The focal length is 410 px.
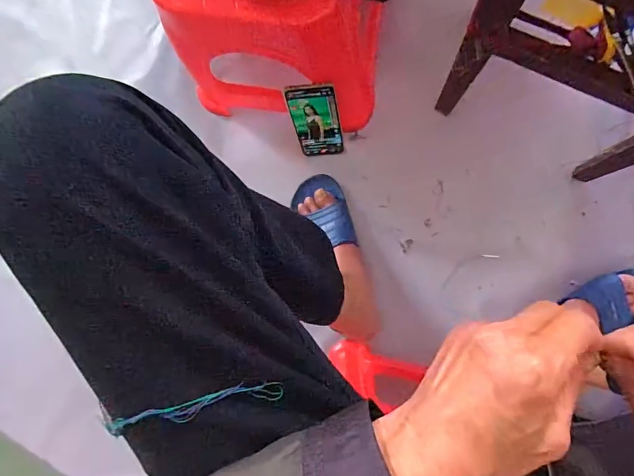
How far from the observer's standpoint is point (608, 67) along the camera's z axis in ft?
1.354

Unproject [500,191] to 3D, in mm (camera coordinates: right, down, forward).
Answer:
(317, -81, 672)

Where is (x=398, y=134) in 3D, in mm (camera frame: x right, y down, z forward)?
(148, -186, 718)

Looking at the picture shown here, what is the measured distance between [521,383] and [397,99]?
0.639 metres

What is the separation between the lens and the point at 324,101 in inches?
24.12

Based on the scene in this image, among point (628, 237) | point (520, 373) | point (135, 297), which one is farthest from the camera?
point (628, 237)

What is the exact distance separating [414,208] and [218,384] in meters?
0.507

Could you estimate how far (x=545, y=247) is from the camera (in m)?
0.659

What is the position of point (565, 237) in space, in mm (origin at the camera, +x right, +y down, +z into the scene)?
(427, -2, 659)

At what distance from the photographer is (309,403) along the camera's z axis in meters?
0.302

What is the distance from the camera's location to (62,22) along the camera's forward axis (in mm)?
801

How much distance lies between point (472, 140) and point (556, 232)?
0.214 metres

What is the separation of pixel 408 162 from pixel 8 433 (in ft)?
2.928

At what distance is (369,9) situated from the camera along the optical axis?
1.934 ft

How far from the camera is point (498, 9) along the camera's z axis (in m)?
0.432

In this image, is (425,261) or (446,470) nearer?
(446,470)

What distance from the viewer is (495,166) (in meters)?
0.674

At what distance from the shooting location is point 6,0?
0.821m

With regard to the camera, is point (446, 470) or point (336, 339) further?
point (336, 339)

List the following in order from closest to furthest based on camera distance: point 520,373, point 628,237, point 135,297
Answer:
point 520,373, point 135,297, point 628,237

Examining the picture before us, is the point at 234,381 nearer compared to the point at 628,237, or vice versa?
the point at 234,381

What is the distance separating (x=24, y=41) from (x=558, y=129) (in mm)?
970

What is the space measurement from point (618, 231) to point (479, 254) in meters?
0.239
